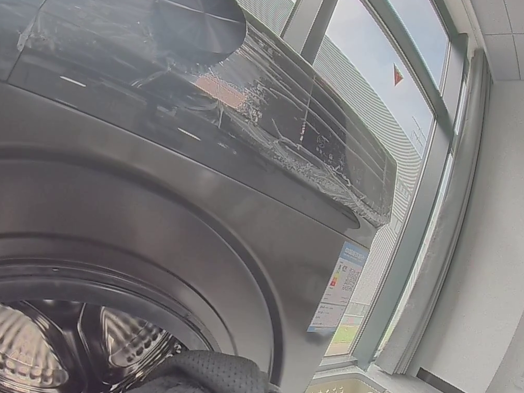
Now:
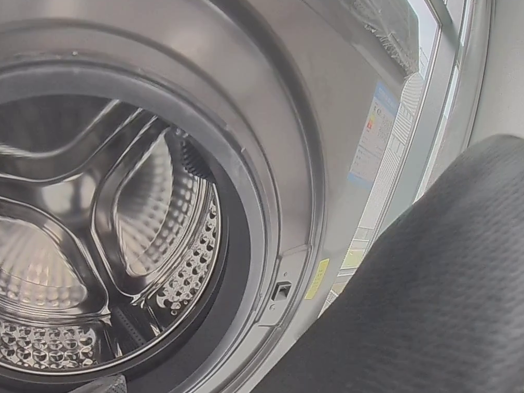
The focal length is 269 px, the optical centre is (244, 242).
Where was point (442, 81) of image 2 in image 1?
[436, 170]
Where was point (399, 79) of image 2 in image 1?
[369, 232]
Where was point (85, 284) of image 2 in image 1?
[67, 369]
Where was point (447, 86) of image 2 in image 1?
[441, 176]
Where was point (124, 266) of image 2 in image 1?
[106, 357]
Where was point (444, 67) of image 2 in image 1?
[438, 157]
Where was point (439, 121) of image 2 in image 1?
[432, 210]
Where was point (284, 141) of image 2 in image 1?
[243, 313]
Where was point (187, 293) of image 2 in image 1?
hidden
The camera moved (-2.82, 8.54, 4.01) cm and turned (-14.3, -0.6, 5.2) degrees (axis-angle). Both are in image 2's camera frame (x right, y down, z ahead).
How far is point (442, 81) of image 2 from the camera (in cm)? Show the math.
Same point in image 1: (436, 170)
Lens distortion: too large to triangulate
Estimated depth: about 144.0 cm
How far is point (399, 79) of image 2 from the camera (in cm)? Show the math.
Same point in image 1: (369, 232)
Lens distortion: too large to triangulate
Estimated depth: about 25.1 cm
